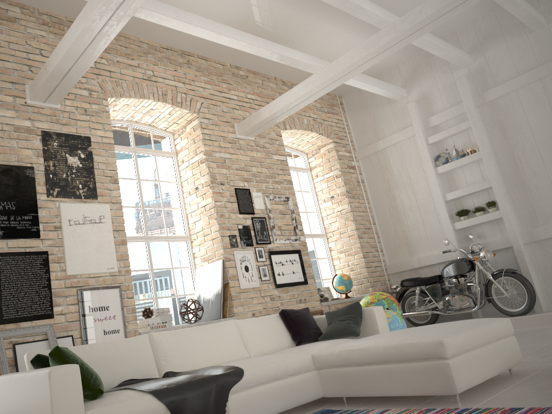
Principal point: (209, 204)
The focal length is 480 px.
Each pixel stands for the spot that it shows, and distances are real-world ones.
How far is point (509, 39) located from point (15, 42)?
7.07 metres

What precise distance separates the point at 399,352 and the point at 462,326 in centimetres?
56

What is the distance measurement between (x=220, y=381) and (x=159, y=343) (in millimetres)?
872

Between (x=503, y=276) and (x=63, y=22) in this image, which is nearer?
(x=63, y=22)

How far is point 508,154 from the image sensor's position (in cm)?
732

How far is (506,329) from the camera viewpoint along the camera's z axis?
3.63m

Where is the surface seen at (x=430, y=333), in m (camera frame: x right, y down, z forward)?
(1.50, 0.87, 3.26)

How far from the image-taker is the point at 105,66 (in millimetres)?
6146

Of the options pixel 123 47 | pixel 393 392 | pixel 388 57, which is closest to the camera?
pixel 393 392

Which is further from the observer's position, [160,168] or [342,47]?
[342,47]

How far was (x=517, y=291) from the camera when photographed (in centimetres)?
682

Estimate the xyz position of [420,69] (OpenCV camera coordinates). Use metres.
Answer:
(3.70, -2.37, 8.42)

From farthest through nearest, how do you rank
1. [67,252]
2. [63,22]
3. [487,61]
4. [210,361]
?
[487,61]
[63,22]
[67,252]
[210,361]

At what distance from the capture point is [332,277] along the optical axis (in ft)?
28.9

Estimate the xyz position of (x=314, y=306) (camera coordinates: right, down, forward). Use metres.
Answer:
(1.57, 1.53, 7.20)

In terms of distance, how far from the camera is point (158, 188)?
6.95 m

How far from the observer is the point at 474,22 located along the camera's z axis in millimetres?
7747

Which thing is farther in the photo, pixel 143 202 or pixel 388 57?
pixel 388 57

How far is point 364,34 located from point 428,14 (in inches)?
104

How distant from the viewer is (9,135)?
5.07 m

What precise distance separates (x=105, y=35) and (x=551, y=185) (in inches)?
255

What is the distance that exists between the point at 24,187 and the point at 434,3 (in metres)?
4.68

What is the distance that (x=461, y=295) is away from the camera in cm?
733
